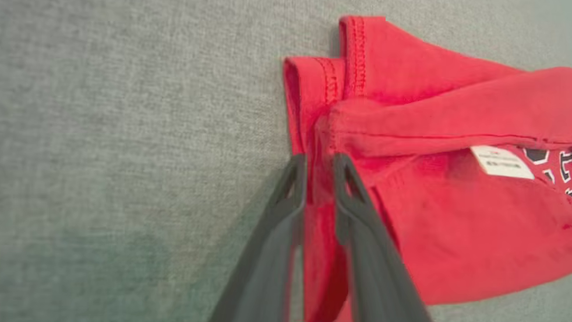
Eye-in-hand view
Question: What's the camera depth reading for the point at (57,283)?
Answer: 0.083 m

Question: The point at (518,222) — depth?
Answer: 0.161 m

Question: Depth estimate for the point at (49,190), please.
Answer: 0.084 m

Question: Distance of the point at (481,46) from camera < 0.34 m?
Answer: yes

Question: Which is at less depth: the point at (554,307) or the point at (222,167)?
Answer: the point at (222,167)

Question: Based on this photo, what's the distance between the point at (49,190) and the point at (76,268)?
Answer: 0.023 m

